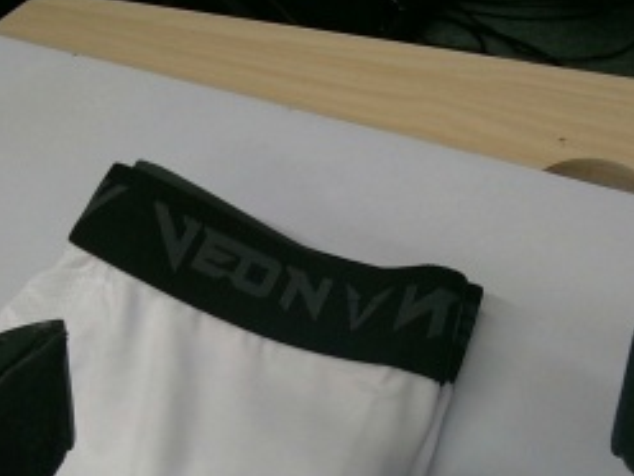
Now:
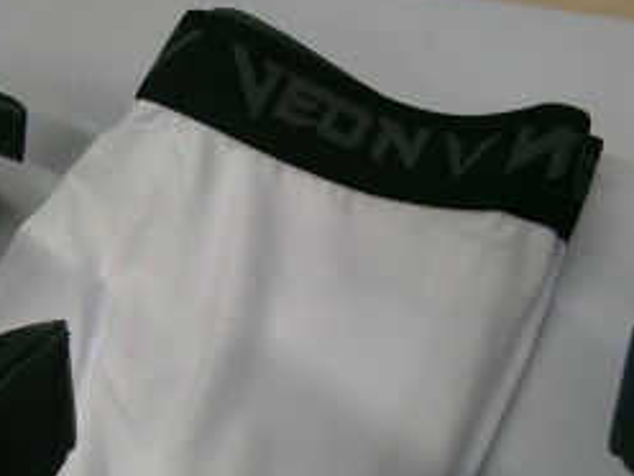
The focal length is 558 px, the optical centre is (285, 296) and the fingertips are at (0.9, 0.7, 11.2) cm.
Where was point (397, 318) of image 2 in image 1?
[302, 463]
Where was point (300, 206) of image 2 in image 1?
[216, 352]
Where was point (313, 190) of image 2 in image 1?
[228, 337]
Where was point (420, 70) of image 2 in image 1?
[331, 204]
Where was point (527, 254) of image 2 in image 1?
[413, 405]
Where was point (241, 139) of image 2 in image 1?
[163, 289]
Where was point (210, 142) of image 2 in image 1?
[135, 290]
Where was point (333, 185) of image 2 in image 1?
[247, 333]
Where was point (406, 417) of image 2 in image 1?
out of view
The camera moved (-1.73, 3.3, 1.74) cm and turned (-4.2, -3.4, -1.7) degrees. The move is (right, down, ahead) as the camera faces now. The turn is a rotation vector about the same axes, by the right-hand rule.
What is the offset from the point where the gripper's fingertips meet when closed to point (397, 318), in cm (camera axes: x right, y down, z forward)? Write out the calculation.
Match in image 1: (302, 463)
Lens distortion: small
Without the rotation = (302, 463) rotated by (4.2, 3.4, 1.7) degrees = (330, 421)
Shift in y = 421 - 318 = 103 px
Pixels from centre = 421 - 296 = 125 px
Depth = (focal length × move down - pixels from centre × move ahead) / shift = (558 × 3.3 - 125 × 1.74) / 103 = (1841.4 - 217.5) / 103 = 1623.9 / 103 = 15.8 cm
Right of the camera = (x - centre x) × depth / focal length = (397 - 285) × 15.8 / 558 = 3.2 cm
Down from the camera = (y - centre y) × depth / focal length = (318 - 296) × 15.8 / 558 = 0.6 cm
Offset = (right, down, depth) - fingertips = (3.2, 0.6, 15.8) - (0.9, 0.7, 11.2) = (2.3, -0.1, 4.6) cm
Would closing now pinch that exact spot? no
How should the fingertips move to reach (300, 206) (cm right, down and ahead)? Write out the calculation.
Match in image 1: (216, 352)
Lens distortion: small
Without the rotation = (216, 352) rotated by (4.2, 3.4, 1.7) degrees = (249, 309)
Shift in y = 309 - 206 = 103 px
Pixels from centre = 309 - 296 = 13 px
Depth = (focal length × move down - pixels from centre × move ahead) / shift = (558 × 3.3 - 13 × 1.74) / 103 = (1841.4 - 22.62) / 103 = 1818.78 / 103 = 17.7 cm
Right of the camera = (x - centre x) × depth / focal length = (300 - 285) × 17.7 / 558 = 0.5 cm
Down from the camera = (y - centre y) × depth / focal length = (206 - 296) × 17.7 / 558 = -2.9 cm
Offset = (right, down, depth) - fingertips = (0.5, -2.9, 17.7) - (0.9, 0.7, 11.2) = (-0.4, -3.6, 6.5) cm
Would closing now pinch that exact spot? no
